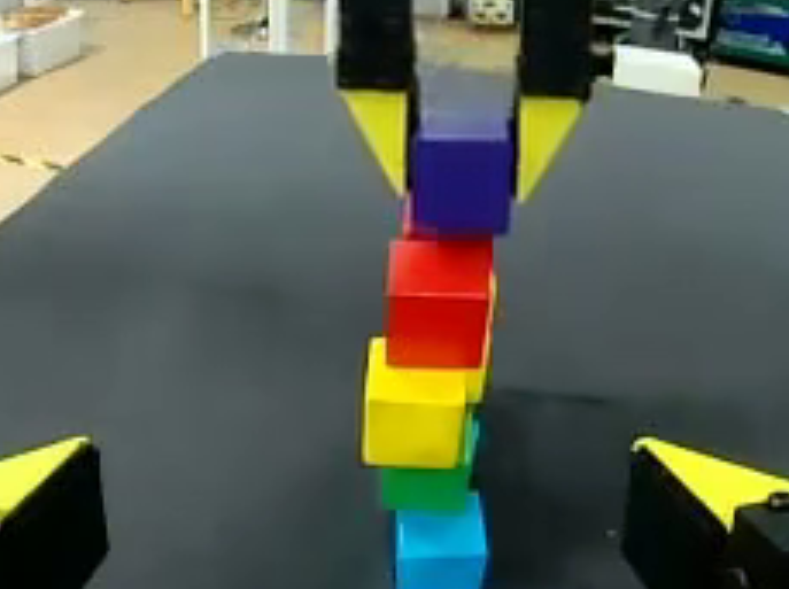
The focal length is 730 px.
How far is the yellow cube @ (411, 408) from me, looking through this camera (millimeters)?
211 mm

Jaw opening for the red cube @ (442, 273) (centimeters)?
3.0 cm

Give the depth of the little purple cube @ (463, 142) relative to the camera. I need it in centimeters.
20.9 cm

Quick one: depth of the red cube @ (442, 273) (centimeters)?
21.9 cm

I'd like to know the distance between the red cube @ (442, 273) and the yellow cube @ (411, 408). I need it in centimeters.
4.2 cm

